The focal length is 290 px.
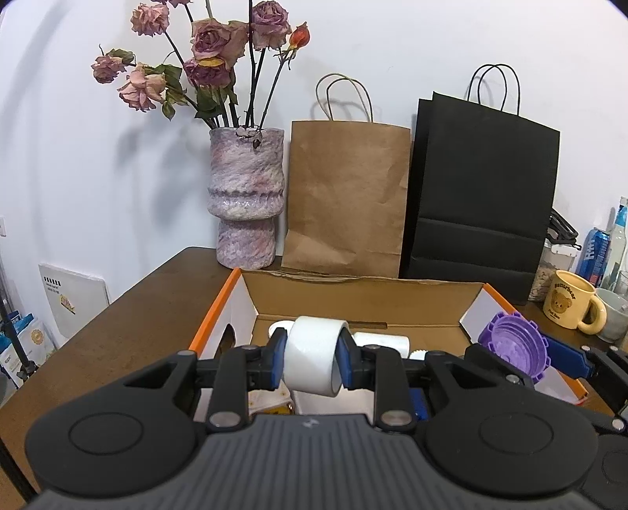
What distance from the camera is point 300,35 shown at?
0.26 metres

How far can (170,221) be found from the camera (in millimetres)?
615

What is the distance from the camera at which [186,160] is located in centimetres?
55.9

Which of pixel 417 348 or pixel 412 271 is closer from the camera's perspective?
pixel 417 348

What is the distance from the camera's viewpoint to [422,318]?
1.221 feet

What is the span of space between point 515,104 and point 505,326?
1.730 feet

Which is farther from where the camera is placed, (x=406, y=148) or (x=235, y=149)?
(x=406, y=148)

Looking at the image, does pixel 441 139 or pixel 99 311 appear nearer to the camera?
pixel 441 139

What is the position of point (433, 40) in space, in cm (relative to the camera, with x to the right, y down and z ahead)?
(23.1, -42.2, 40.4)

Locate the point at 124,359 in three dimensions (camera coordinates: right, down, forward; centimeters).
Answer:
(-20.9, 11.0, 26.5)

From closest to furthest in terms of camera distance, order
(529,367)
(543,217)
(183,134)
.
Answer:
(529,367) → (543,217) → (183,134)

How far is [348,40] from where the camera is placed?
43.1cm

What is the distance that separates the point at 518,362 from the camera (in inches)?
5.69

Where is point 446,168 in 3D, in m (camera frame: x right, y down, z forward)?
(0.204, -0.143, 0.398)

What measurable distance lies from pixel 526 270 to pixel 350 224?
13.27 inches

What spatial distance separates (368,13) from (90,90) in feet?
2.32

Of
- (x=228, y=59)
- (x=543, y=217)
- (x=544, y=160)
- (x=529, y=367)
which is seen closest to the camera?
(x=529, y=367)

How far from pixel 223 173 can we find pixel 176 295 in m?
0.20

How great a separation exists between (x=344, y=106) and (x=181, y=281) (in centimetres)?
42.1

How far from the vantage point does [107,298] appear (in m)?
0.74

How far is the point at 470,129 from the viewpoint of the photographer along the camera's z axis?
14.68 inches

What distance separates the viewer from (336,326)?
131 millimetres

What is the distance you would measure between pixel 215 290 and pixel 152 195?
341 mm
